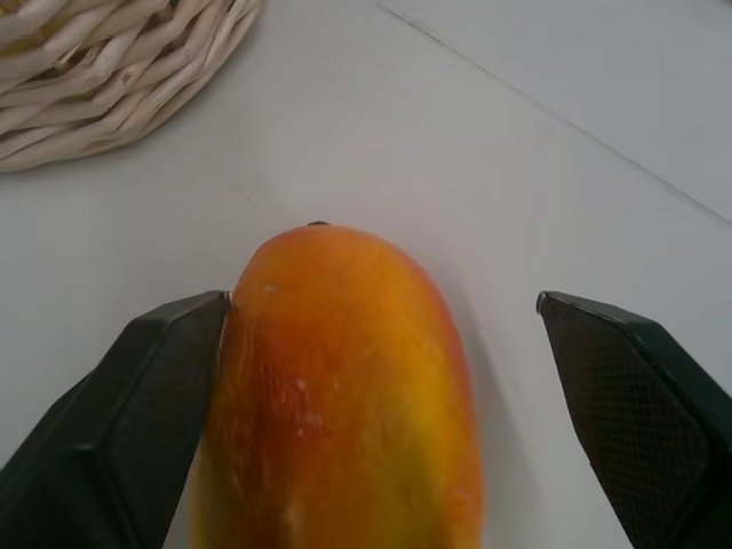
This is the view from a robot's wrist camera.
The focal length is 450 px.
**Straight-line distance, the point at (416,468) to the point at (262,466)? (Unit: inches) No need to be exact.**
Roughly 1in in a straight line.

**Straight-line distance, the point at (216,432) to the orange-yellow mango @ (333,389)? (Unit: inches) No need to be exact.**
Roughly 1in in a straight line.

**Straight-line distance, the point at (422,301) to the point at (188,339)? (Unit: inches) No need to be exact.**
Roughly 2in in a straight line.

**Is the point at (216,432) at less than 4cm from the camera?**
no

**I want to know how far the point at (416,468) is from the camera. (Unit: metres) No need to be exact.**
Around 0.07m.

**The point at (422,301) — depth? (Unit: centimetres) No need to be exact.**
The camera is 9cm from the point at (422,301).

